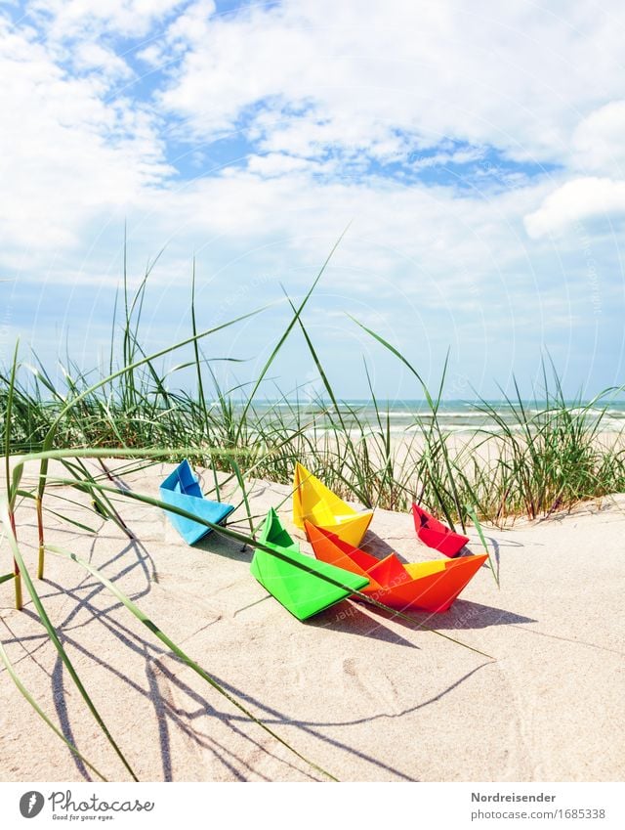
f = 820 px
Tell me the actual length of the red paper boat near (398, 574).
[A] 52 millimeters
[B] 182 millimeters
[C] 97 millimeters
B
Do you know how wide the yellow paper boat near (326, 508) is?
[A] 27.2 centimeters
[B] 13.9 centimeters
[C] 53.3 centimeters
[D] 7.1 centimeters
D
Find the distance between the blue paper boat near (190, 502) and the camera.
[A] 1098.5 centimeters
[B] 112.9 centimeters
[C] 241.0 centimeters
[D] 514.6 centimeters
B
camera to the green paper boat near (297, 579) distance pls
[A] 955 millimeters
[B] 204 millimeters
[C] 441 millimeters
A
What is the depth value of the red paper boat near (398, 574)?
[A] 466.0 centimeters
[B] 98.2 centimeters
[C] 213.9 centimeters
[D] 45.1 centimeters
B
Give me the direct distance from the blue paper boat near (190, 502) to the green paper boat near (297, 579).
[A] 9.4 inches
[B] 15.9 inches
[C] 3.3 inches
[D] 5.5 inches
A
